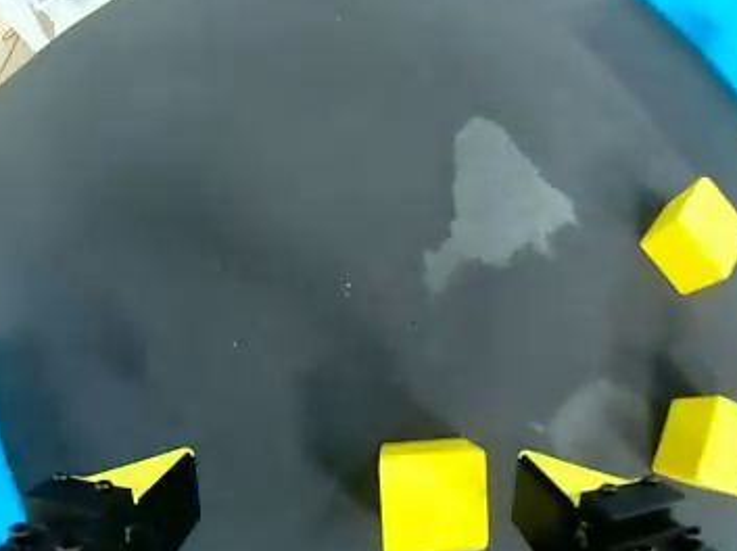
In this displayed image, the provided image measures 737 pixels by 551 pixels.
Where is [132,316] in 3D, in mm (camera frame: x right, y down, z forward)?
(-93, 15, 156)

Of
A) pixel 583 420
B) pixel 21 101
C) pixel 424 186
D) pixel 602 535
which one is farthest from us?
pixel 21 101

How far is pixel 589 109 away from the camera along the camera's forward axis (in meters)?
0.18

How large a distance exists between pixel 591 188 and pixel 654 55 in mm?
117

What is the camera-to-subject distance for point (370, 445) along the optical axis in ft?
0.46

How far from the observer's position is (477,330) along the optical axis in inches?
5.92

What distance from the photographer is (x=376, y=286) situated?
0.511ft

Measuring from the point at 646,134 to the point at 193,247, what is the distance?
210 mm

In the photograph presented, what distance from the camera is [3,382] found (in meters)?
0.15

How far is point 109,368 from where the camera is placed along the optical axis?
15.0cm

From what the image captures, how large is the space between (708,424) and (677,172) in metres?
0.12

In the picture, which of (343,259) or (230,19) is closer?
(343,259)

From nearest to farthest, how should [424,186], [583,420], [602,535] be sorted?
[602,535], [583,420], [424,186]

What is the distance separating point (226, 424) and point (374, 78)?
0.509 feet

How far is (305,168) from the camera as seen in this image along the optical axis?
17.0cm

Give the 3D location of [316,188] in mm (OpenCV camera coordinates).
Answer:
(-20, -34, 167)

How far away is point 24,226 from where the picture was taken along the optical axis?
17.0 cm

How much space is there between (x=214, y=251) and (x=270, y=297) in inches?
1.18

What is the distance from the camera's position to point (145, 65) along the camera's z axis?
192 millimetres

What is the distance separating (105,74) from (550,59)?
234mm

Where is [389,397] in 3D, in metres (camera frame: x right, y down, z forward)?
(0.007, 0.041, 0.145)

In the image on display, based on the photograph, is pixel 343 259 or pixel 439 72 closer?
pixel 343 259

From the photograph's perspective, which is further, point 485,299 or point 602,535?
point 485,299
